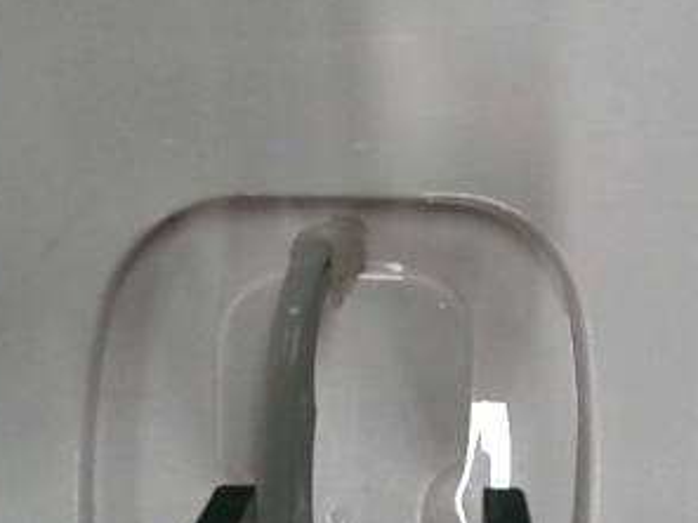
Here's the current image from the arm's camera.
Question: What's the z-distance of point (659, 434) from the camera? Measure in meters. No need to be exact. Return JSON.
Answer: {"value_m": 0.18}

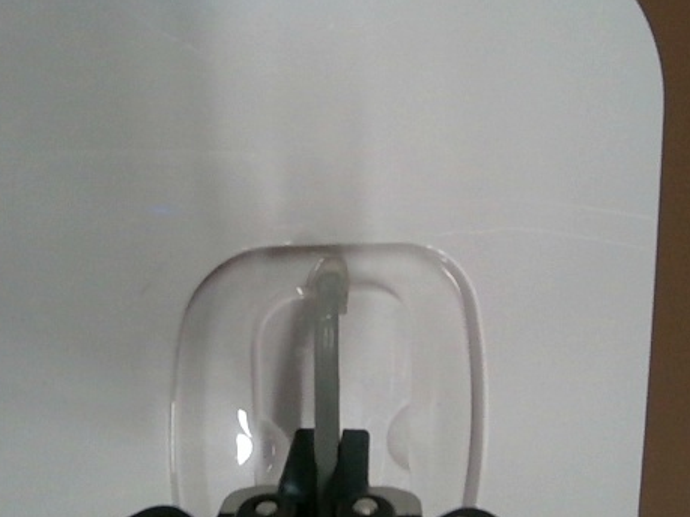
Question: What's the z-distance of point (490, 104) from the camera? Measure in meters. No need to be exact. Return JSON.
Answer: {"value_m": 0.18}

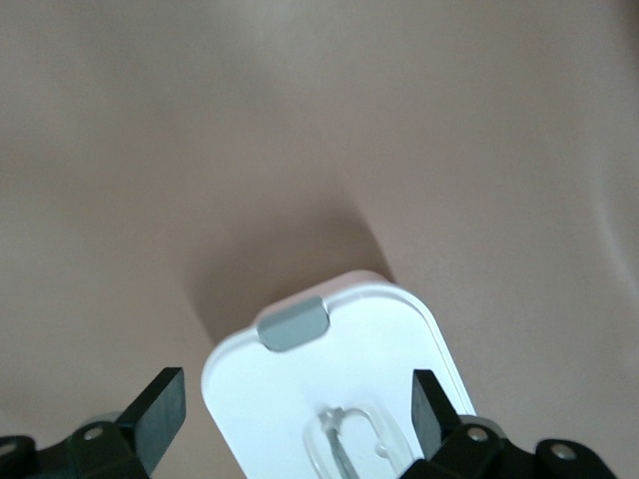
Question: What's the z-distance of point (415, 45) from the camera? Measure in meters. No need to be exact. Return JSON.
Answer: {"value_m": 0.44}

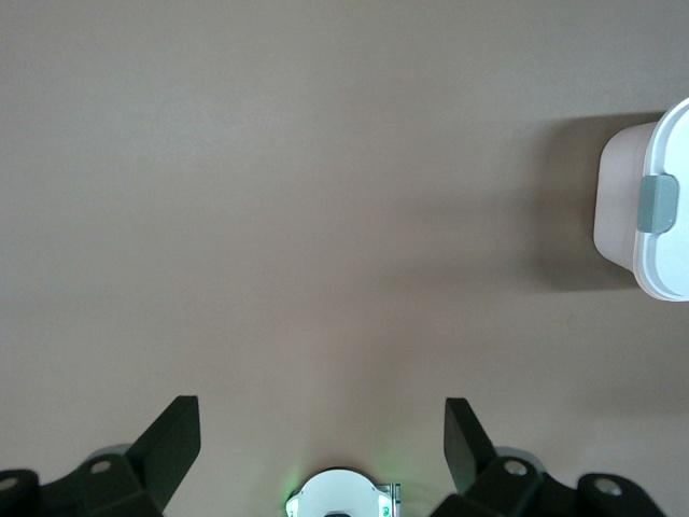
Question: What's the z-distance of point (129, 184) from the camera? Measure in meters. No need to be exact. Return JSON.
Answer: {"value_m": 0.61}

